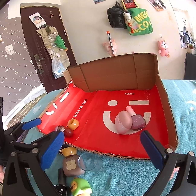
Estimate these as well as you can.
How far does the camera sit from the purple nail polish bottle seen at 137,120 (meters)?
0.193 meters.

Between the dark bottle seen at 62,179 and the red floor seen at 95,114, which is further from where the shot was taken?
The red floor.

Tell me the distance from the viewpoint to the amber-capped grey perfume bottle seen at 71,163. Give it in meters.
0.152 meters.

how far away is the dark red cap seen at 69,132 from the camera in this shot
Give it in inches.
8.9 inches.

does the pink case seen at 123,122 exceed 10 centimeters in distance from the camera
Yep.

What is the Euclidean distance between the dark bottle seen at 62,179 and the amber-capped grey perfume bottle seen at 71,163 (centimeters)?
4.7 centimeters.

